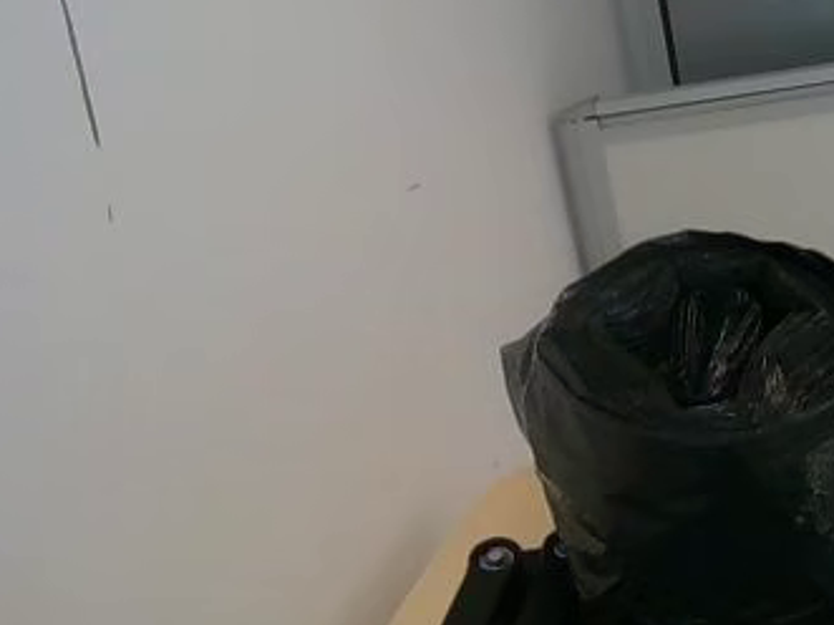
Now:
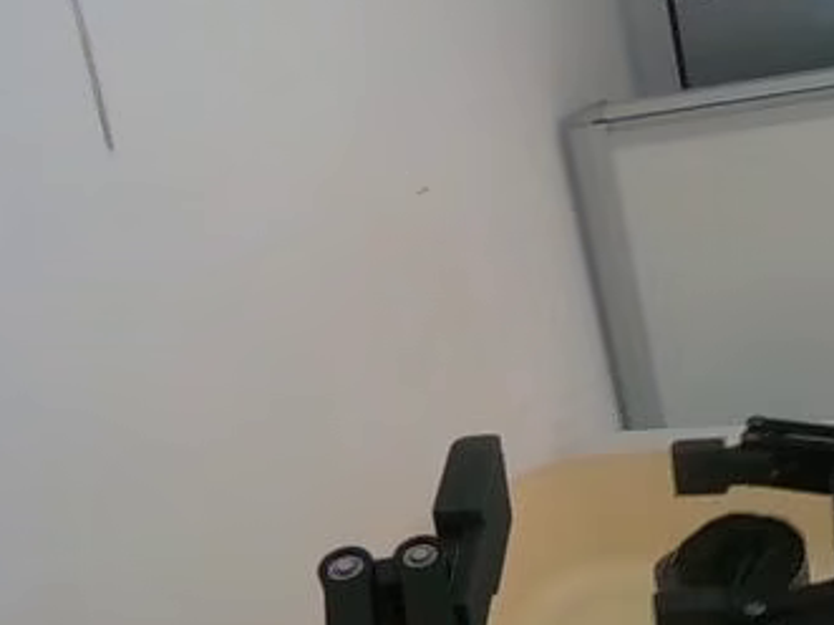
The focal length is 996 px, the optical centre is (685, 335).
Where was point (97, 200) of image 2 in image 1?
[84, 195]
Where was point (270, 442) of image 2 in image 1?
[260, 439]
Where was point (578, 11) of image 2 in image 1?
[569, 7]
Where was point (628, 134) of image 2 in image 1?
[621, 131]
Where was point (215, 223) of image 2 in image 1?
[204, 218]
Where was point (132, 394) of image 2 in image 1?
[120, 391]
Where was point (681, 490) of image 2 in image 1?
moved
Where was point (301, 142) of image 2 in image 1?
[290, 138]
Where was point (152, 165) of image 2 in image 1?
[140, 160]
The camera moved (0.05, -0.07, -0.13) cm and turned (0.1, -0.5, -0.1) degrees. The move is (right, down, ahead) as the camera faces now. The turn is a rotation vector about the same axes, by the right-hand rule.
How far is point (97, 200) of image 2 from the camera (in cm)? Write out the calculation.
Same point in image 1: (84, 195)
Lens distortion: small
Corrected for the turn = (84, 195) rotated by (-0.1, 0.5, 0.1) degrees = (96, 196)
Shift in y = 196 - 200 = -4 px, too small to triangulate
Depth by eye ≈ 32.1 cm
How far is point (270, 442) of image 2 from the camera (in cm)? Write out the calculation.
Same point in image 1: (260, 439)
Lens distortion: small
Corrected for the turn = (260, 439) rotated by (-0.1, 0.5, 0.1) degrees = (270, 440)
Shift in y = 440 - 442 = -2 px, too small to triangulate
Depth by eye ≈ 39.8 cm
